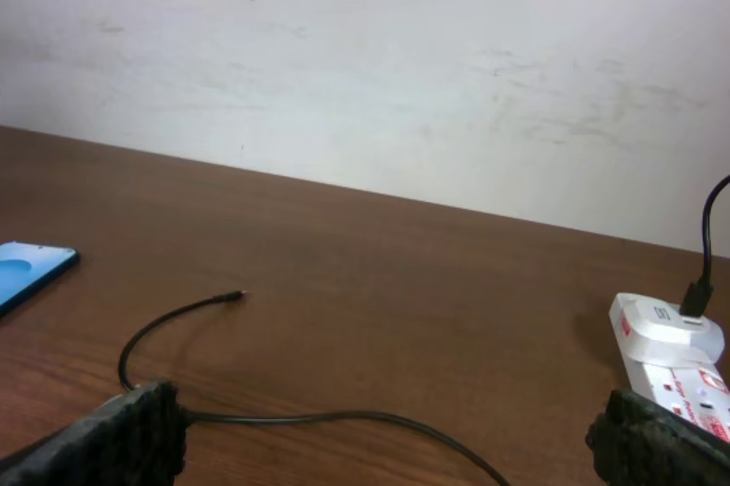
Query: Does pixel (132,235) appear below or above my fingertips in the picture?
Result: In the picture, pixel (132,235) is above the fingertips.
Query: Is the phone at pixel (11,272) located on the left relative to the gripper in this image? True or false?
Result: True
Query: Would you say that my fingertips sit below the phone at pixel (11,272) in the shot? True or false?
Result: True.
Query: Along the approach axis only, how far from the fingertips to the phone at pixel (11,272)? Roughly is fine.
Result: The phone at pixel (11,272): 26cm.
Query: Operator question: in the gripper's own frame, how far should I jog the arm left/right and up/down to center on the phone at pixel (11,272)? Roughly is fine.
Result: It's 33cm to the left and 11cm down.
